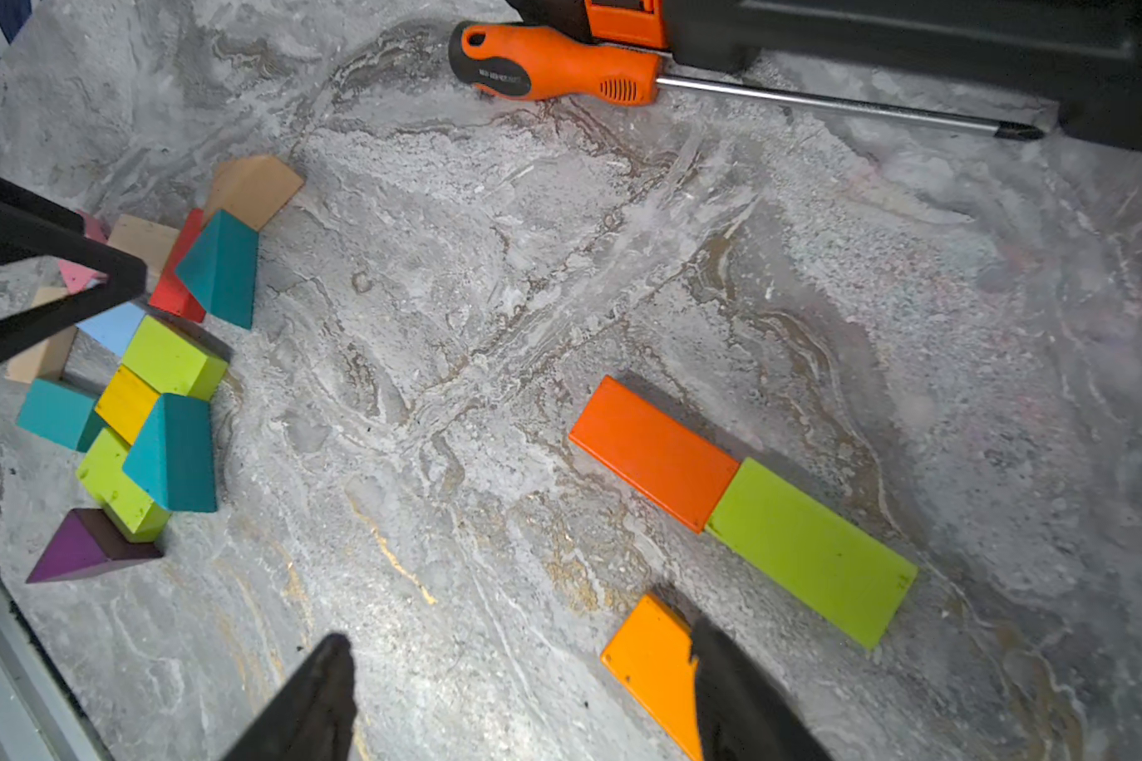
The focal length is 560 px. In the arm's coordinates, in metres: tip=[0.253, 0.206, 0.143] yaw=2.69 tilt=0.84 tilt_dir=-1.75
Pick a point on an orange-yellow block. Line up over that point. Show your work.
Orange-yellow block: pixel (648, 659)
Where the gripper would land: (629, 606)
Error right in the picture ≈ 0.008 m
Error up in the picture ≈ -0.014 m
Picture right, in the arm's axes = (cos(yaw), sin(yaw)) = (cos(2.69), sin(2.69)) = (-0.900, 0.436)
Picture up, in the arm's axes = (-sin(yaw), cos(yaw)) = (-0.436, -0.900)
Move = error right × picture right + error up × picture up = 0.008 × (-0.900, 0.436) + (-0.014) × (-0.436, -0.900) = (-0.001, 0.016) m
Target = tip + move = (0.253, 0.206) + (-0.001, 0.016) = (0.252, 0.222) m
Distance to move = √((-0.001)² + 0.016²) = 0.016 m
Lined up to begin with (within 0.02 m)? 0.016 < 0.02, so yes
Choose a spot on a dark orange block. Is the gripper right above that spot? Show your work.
Dark orange block: pixel (676, 468)
Where the gripper would land: (629, 606)
Error right in the picture ≈ 0.022 m
Error up in the picture ≈ 0.046 m
Picture right, in the arm's axes = (cos(yaw), sin(yaw)) = (cos(2.69), sin(2.69)) = (-0.900, 0.436)
Picture up, in the arm's axes = (-sin(yaw), cos(yaw)) = (-0.436, -0.900)
Move = error right × picture right + error up × picture up = 0.022 × (-0.900, 0.436) + 0.046 × (-0.436, -0.900) = (-0.040, -0.032) m
Target = tip + move = (0.253, 0.206) + (-0.040, -0.032) = (0.213, 0.174) m
Distance to move = √((-0.040)² + (-0.032)²) = 0.051 m
Lined up (within 0.02 m)? 0.051 ≥ 0.02, so no
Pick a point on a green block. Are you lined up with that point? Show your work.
Green block: pixel (831, 565)
Where the gripper would land: (629, 606)
Error right in the picture ≈ 0.070 m
Error up in the picture ≈ 0.015 m
Picture right, in the arm's axes = (cos(yaw), sin(yaw)) = (cos(2.69), sin(2.69)) = (-0.900, 0.436)
Picture up, in the arm's axes = (-sin(yaw), cos(yaw)) = (-0.436, -0.900)
Move = error right × picture right + error up × picture up = 0.070 × (-0.900, 0.436) + 0.015 × (-0.436, -0.900) = (-0.070, 0.017) m
Target = tip + move = (0.253, 0.206) + (-0.070, 0.017) = (0.183, 0.223) m
Distance to move = √((-0.070)² + 0.017²) = 0.072 m
Lined up (within 0.02 m)? 0.072 ≥ 0.02, so no
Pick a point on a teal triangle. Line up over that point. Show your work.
Teal triangle: pixel (172, 451)
Where the gripper would land: (629, 606)
Error right in the picture ≈ -0.222 m
Error up in the picture ≈ 0.063 m
Picture right, in the arm's axes = (cos(yaw), sin(yaw)) = (cos(2.69), sin(2.69)) = (-0.900, 0.436)
Picture up, in the arm's axes = (-sin(yaw), cos(yaw)) = (-0.436, -0.900)
Move = error right × picture right + error up × picture up = -0.222 × (-0.900, 0.436) + 0.063 × (-0.436, -0.900) = (0.172, -0.153) m
Target = tip + move = (0.253, 0.206) + (0.172, -0.153) = (0.425, 0.053) m
Distance to move = √(0.172² + (-0.153)²) = 0.230 m
Lined up to begin with (within 0.02 m)? 0.230 ≥ 0.02, so no
